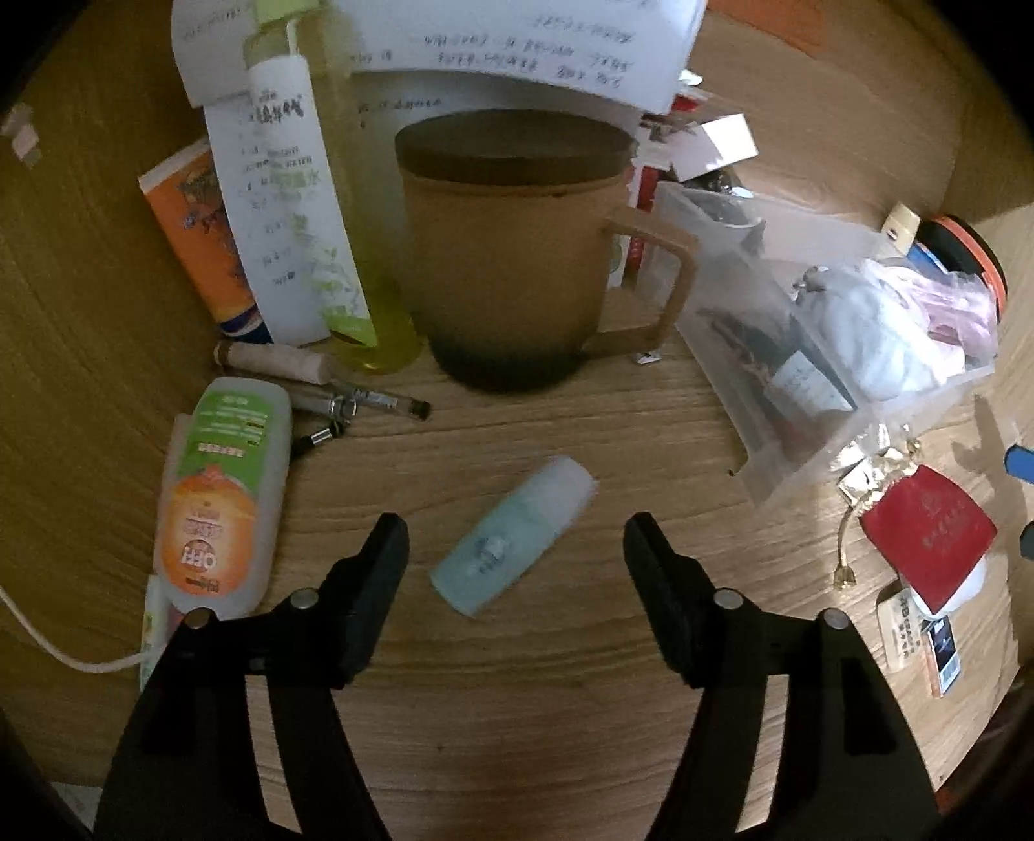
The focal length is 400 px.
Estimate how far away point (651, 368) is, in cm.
20.1
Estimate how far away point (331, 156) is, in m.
0.103
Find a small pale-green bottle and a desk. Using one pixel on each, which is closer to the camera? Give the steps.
Small pale-green bottle: pixel (514, 537), depth ≈ 13.5 cm
Desk: pixel (517, 711), depth ≈ 10.9 cm
Depths: 10.9 < 13.5
Closer: desk
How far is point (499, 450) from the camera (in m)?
0.171
